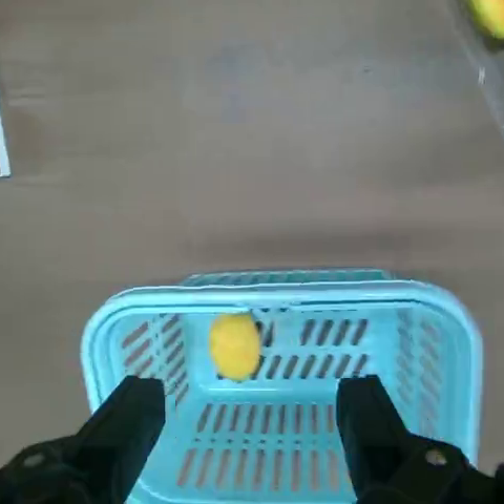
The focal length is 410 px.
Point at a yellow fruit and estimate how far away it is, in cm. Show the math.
Position in the image: (235, 335)
Edges: (210, 347), (259, 347)
Apparent size = 259 - 210 = 49 px
Real size ≈ 5.6 cm
Depth = focal length · real size / apparent size = 410 · 5.6 / 49 = 46.9 cm
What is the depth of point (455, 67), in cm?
42.4
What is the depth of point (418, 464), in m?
0.089
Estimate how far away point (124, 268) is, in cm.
51.0
